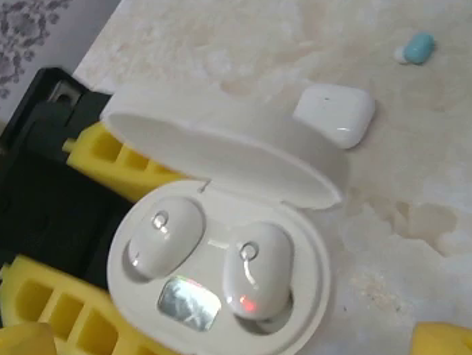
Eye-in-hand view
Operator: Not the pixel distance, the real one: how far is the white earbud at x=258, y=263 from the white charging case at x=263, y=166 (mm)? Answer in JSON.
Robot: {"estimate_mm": 22}
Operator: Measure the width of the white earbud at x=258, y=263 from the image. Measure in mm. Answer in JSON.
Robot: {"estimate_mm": 15}
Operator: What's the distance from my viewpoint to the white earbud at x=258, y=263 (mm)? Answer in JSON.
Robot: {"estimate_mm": 116}
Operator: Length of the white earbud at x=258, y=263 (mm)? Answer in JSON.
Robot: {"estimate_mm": 21}
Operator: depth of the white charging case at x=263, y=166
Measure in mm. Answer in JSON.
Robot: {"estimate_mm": 112}
